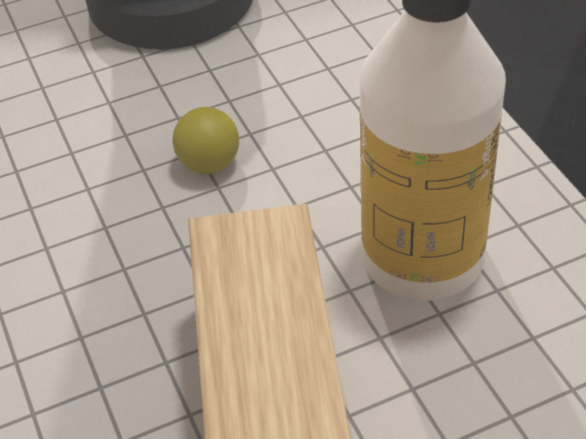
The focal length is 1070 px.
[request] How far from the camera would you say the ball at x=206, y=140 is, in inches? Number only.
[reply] 24.3
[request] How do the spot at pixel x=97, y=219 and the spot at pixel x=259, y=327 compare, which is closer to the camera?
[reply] spot at pixel x=259, y=327
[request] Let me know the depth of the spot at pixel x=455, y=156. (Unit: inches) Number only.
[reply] 19.5
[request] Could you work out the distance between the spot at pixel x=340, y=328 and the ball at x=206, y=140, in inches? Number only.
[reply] 5.5
